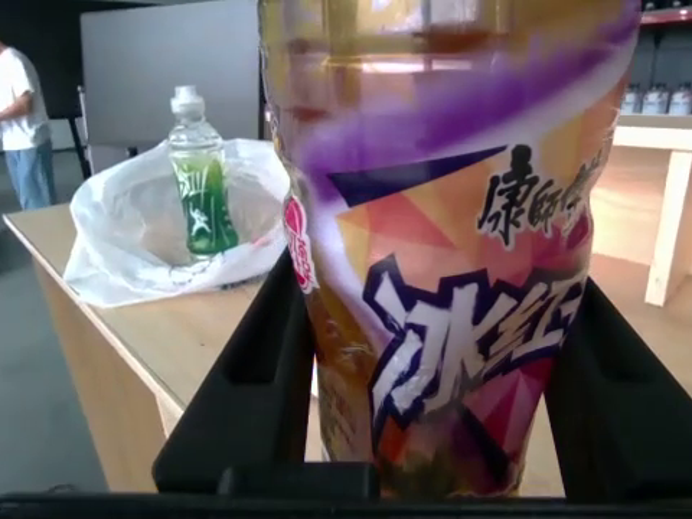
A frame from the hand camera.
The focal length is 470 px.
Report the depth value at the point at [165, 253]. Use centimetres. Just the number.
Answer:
74.5
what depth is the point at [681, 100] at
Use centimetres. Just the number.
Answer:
160.3
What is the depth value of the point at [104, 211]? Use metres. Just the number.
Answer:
0.695
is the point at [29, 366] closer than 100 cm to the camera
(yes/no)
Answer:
No
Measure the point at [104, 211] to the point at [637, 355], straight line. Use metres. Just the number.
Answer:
0.732
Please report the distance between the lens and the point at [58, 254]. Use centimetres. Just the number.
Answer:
79.8
